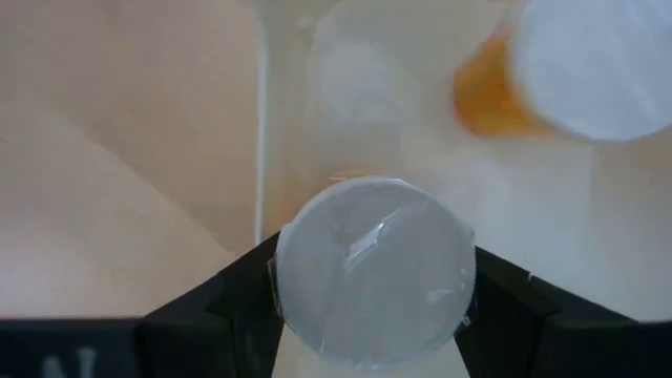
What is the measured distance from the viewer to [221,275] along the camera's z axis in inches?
2.88

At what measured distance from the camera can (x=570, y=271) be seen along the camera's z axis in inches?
6.08

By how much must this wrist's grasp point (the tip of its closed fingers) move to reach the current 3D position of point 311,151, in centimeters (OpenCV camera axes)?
(-2.2, -3.6, 4.8)

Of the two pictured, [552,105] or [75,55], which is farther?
[75,55]

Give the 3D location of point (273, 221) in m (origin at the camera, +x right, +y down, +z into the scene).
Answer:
(-0.030, 0.015, 0.162)

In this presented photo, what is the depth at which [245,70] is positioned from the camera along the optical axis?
0.15 meters

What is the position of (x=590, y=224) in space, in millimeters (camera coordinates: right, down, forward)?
(115, 16, 152)

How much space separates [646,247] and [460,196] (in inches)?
3.42

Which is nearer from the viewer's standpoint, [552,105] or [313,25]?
[552,105]

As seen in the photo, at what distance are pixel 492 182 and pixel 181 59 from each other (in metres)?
0.15

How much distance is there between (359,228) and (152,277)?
0.456 ft

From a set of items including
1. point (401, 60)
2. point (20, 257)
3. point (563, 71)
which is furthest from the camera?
point (20, 257)

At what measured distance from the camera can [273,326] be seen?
8.2 cm

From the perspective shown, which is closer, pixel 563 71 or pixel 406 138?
pixel 563 71

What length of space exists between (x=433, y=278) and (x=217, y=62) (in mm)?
135

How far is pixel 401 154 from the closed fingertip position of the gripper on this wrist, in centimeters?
6.0

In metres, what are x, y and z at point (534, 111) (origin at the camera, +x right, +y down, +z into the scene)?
(0.050, -0.020, 0.085)

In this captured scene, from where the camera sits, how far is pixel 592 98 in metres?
0.08

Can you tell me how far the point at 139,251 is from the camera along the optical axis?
167 mm

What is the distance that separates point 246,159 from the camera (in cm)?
15.9

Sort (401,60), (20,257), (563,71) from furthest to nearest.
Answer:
(20,257) > (401,60) > (563,71)

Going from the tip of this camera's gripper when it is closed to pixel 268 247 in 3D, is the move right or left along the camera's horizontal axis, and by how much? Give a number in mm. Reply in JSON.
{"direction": "left", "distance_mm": 29}

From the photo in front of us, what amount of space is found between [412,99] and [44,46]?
17.4 centimetres

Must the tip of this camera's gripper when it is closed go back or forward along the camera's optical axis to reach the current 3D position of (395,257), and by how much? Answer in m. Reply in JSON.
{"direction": "back", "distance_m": 0.034}

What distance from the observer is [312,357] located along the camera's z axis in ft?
0.55

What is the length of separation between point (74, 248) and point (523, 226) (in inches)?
8.56

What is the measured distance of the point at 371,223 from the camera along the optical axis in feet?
0.24
